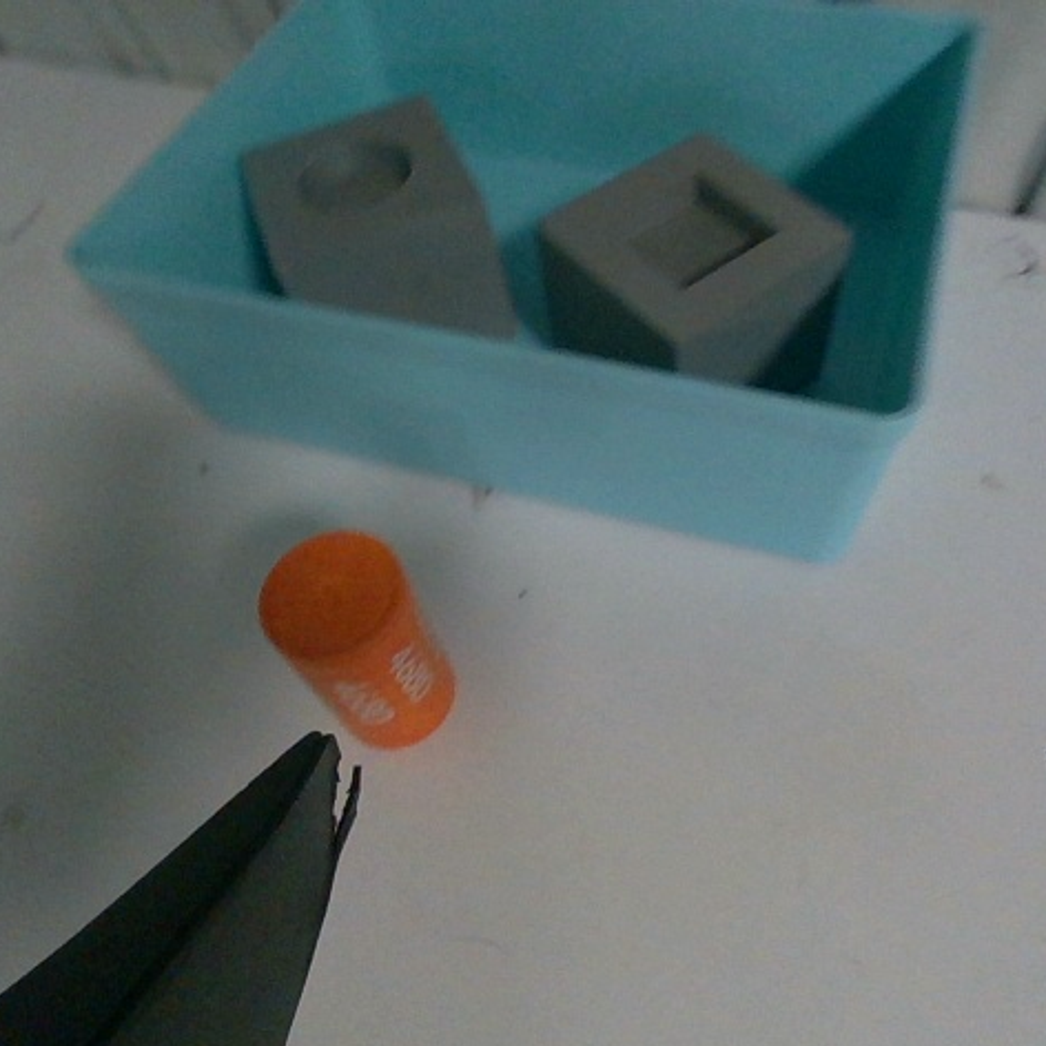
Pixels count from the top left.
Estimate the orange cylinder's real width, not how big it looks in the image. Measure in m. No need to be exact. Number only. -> 0.04
